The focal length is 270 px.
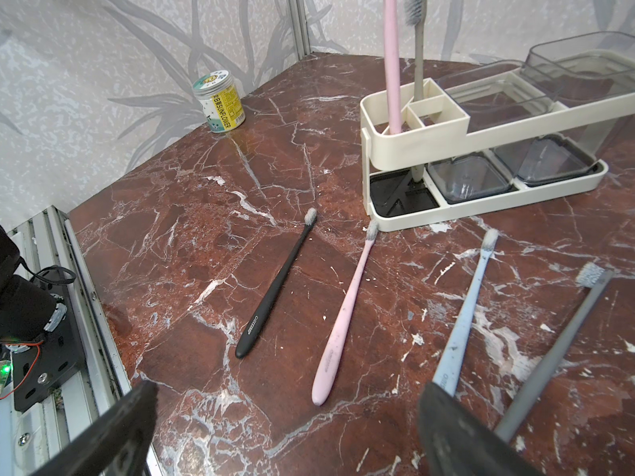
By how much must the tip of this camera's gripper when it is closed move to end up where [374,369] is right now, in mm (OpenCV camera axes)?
(57, 52, 137)

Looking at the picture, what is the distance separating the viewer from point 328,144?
451 millimetres

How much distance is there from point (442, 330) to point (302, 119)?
16.68 inches

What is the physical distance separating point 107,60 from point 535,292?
73.0 cm

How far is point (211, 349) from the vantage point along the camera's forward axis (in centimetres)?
26.0

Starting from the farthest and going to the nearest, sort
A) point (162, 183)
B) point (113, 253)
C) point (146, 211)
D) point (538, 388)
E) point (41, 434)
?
point (162, 183) → point (146, 211) → point (113, 253) → point (41, 434) → point (538, 388)

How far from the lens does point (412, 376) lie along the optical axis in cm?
22.5

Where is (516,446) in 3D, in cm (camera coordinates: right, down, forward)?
(12.9, 12.8, 19.3)

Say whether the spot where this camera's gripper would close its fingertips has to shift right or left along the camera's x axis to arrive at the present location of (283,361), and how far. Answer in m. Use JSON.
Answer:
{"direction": "left", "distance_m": 0.021}

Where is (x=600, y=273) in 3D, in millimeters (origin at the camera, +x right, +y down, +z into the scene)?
(230, 27, 252)

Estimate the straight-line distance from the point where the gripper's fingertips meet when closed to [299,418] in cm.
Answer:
14.8

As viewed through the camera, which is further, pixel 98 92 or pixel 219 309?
pixel 98 92

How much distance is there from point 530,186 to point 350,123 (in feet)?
0.89

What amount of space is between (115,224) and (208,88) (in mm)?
288

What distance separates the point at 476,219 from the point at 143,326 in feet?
1.28

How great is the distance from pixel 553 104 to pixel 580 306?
0.525ft

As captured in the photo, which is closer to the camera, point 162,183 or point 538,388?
point 538,388

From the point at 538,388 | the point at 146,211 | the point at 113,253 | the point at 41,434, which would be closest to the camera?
the point at 538,388

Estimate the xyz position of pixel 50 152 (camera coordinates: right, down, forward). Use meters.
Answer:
(-0.521, -0.156, 0.460)

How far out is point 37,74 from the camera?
41.1 cm

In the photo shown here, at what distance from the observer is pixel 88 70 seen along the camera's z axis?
1.503 ft

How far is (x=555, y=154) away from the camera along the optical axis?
0.33 meters

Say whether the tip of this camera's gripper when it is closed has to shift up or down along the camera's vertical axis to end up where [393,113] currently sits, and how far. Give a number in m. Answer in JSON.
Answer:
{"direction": "up", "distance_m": 0.154}

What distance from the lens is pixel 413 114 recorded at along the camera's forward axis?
0.872 ft

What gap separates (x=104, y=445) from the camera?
62 mm

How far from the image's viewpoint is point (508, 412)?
0.20 meters

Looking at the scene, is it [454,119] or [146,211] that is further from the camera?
[146,211]
